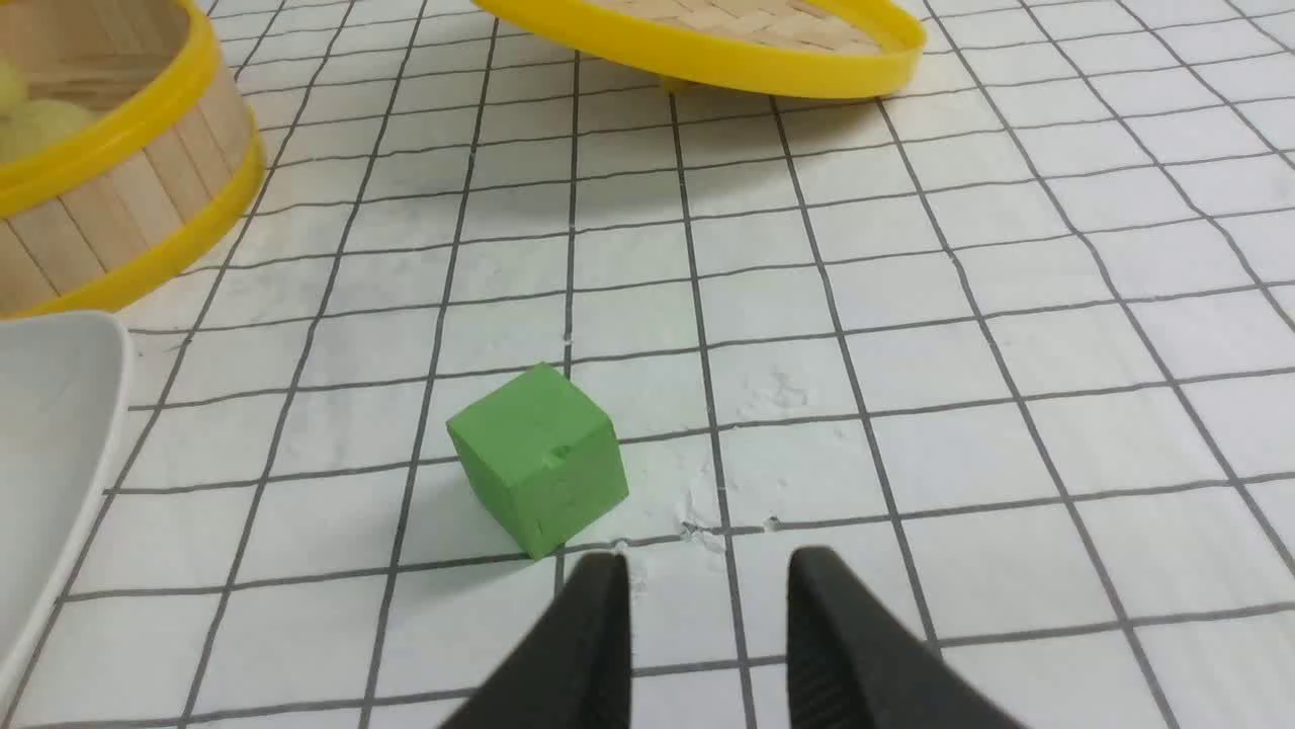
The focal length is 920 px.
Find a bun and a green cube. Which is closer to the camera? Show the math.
Bun: pixel (39, 123), depth ≈ 37.3 cm
Green cube: pixel (538, 459), depth ≈ 23.0 cm
Comparison: 23.0 < 37.3
Closer: green cube
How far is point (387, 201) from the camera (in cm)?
39.8
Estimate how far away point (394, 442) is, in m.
0.290
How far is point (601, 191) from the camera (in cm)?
38.6
